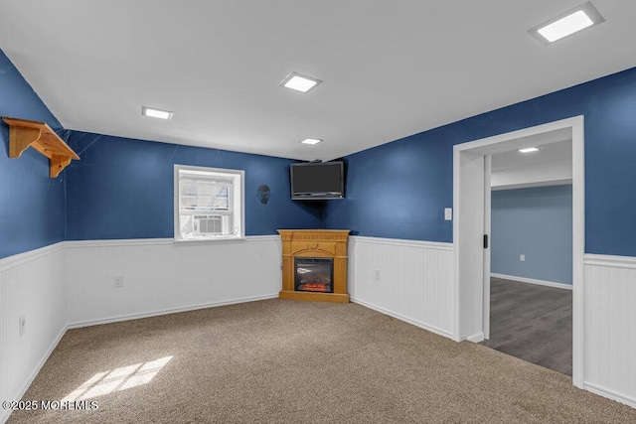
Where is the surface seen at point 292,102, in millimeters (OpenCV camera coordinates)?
(-225, -970, 2688)

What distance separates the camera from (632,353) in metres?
2.05

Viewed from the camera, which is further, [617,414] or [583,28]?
[617,414]

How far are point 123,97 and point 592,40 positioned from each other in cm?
333

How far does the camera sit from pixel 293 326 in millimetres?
3518

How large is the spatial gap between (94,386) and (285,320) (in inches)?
76.5

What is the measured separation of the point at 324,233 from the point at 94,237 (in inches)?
117

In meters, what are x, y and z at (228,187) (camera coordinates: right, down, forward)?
(-1.38, -0.38, 4.66)

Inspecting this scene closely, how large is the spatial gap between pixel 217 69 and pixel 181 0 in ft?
2.19

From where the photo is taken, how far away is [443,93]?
2.50 metres

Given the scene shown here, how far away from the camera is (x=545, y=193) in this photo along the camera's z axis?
605 centimetres

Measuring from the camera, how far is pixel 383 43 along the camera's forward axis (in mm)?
1776

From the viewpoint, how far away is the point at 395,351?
9.40ft

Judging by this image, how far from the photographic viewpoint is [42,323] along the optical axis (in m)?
2.60

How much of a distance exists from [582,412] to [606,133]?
1.91 meters

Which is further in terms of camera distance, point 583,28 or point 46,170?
point 46,170

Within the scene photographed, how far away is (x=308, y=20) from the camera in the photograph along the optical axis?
5.15 feet

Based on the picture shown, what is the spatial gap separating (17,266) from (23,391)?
90 cm

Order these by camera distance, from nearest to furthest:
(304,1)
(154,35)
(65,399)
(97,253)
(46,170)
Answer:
(304,1)
(154,35)
(65,399)
(46,170)
(97,253)

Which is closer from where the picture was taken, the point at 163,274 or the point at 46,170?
the point at 46,170

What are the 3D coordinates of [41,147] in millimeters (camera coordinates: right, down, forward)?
(-2252, -526, 2465)

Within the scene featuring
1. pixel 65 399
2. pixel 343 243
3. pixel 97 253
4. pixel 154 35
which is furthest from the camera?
pixel 343 243

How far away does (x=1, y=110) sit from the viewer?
1.84m
